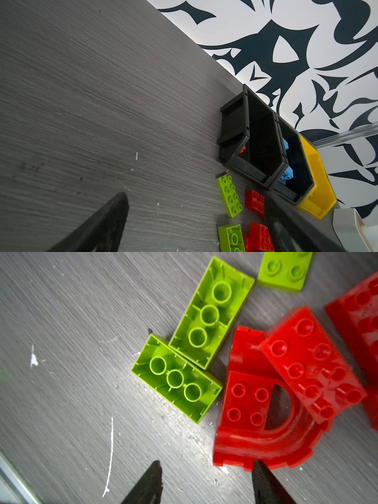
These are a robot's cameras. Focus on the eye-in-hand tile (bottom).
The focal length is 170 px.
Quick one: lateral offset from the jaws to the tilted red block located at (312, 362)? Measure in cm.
I'd say 6.1 cm to the right.
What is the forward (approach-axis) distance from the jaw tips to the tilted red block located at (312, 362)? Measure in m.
That'd be 0.026 m.
